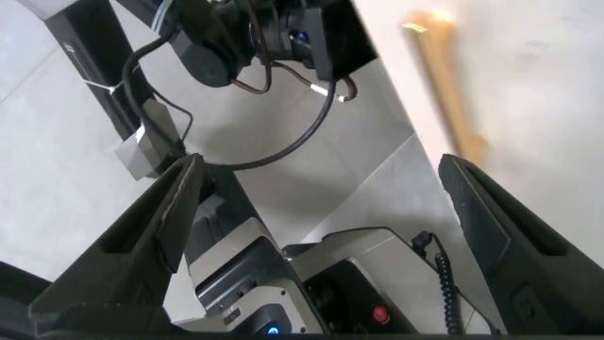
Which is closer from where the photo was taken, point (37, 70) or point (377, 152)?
point (37, 70)

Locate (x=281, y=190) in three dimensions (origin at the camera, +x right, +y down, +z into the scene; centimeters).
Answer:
(-5.5, 6.3, 89.5)

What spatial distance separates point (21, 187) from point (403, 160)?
3.150 feet

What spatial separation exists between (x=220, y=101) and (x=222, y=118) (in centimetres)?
4.2

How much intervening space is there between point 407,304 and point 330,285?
0.186 metres

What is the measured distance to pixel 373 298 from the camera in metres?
0.771

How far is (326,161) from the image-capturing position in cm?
90.0

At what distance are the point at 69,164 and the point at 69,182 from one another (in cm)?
4.7

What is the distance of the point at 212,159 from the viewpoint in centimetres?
77.6

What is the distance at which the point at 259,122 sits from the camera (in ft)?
2.494

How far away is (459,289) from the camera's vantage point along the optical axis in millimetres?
685

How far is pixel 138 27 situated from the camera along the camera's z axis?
64.2 cm

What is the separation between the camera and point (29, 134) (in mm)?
627

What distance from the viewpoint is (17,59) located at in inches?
22.13

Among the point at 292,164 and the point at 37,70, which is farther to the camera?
the point at 292,164

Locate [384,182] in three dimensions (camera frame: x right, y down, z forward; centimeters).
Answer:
(25.5, 4.3, 94.6)

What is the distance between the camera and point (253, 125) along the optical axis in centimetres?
76.0

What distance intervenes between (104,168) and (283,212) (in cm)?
48.3

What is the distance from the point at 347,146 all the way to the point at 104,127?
60.8cm

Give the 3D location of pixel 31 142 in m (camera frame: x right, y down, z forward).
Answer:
(-0.552, -0.054, 0.634)

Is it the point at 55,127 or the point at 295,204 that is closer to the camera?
the point at 55,127
